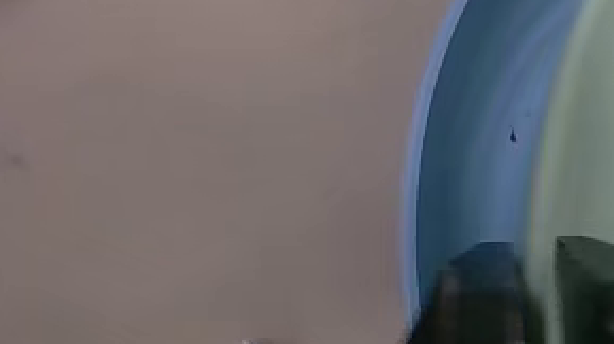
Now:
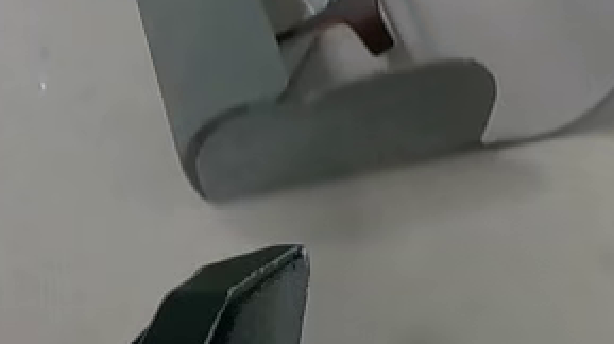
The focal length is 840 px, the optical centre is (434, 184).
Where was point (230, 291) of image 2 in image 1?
on the gripper
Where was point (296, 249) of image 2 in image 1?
on the gripper
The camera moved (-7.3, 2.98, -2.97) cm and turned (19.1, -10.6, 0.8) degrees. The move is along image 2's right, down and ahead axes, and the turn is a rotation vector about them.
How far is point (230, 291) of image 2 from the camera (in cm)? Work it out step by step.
Same point in image 1: it moves with the camera, so can't triangulate
Depth ≈ 8.1 cm
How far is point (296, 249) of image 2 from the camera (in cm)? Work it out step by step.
Same point in image 1: it moves with the camera, so can't triangulate
Depth ≈ 10.5 cm
